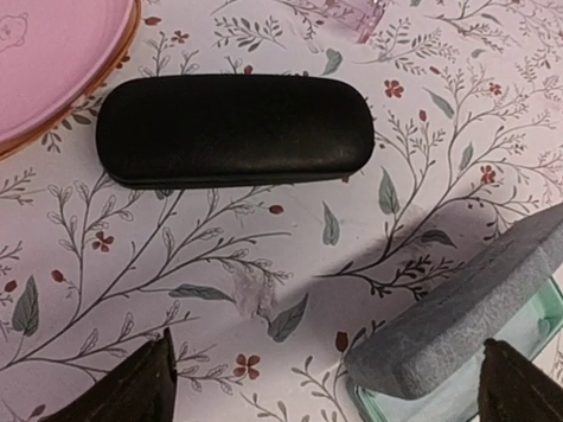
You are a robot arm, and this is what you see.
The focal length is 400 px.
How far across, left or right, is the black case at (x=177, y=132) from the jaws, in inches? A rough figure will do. 3in to the left.
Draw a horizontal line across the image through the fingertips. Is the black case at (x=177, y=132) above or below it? Above.
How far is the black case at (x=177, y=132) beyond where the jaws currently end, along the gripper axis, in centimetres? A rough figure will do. 12cm.
